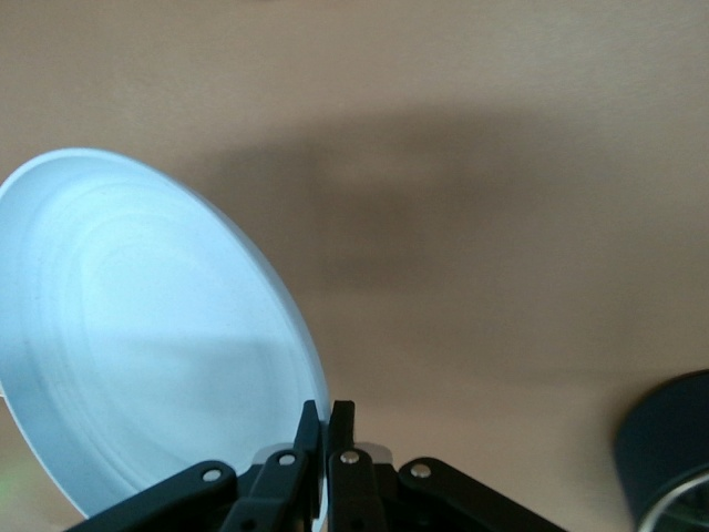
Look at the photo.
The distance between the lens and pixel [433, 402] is 15 inches.
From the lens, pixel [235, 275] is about 7 inches away.
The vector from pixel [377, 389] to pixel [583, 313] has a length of 7 inches.
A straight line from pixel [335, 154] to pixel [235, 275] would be 8 inches long.
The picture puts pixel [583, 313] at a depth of 13 inches.
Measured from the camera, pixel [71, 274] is 8 inches away.
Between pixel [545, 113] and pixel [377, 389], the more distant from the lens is pixel [377, 389].
